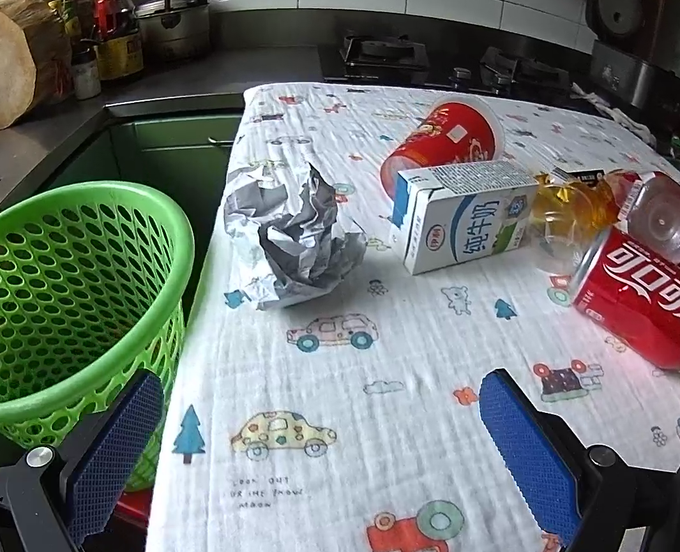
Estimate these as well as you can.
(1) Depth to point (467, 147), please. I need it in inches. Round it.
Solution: 13 in
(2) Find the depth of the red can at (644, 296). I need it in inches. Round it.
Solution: 8 in
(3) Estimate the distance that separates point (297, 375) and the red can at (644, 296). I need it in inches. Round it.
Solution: 9 in
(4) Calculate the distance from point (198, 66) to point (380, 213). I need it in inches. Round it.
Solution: 30 in
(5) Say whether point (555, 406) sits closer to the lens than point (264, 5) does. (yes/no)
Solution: Yes
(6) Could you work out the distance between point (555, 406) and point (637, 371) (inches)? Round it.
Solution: 3 in
